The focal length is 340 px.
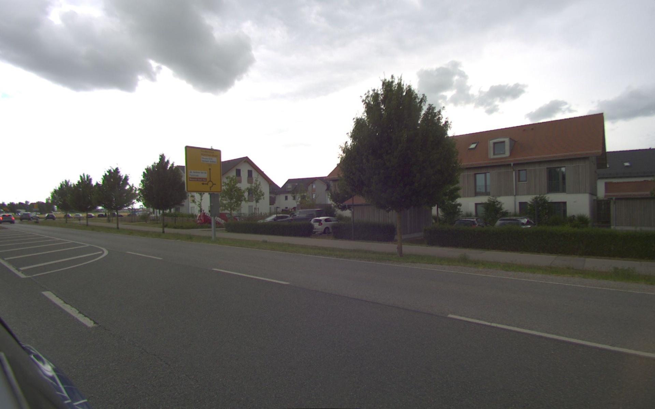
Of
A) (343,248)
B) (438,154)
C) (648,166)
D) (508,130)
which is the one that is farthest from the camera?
(648,166)

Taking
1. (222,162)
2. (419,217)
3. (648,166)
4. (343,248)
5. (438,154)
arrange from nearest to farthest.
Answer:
(438,154), (343,248), (222,162), (419,217), (648,166)

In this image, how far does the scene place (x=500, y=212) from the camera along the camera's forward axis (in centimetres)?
2957

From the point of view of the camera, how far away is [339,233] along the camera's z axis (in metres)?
23.8

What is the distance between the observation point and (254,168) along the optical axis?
2183 inches

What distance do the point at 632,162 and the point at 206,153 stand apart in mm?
58535

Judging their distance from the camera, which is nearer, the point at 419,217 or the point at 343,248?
the point at 343,248

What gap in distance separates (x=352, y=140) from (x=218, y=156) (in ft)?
37.8

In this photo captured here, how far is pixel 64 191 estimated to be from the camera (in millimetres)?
53787

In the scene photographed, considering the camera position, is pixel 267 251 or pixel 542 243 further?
pixel 542 243

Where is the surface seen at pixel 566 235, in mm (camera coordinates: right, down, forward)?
(10886, 1402, 15214)

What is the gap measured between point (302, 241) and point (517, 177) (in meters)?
20.9

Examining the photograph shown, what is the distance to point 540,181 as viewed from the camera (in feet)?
96.6

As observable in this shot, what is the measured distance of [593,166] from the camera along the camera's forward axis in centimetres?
3168

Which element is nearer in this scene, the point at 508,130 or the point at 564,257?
the point at 564,257

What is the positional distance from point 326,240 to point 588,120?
1046 inches

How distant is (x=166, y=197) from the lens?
29.4 m

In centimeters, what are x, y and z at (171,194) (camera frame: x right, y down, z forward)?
(-1312, -78, 2949)

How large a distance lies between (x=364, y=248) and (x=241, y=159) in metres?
41.3

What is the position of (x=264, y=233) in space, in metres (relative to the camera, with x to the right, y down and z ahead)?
(-5.07, 2.59, 29.58)

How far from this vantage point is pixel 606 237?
46.8ft

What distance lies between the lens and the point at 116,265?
945cm

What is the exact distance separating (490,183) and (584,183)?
23.0 feet
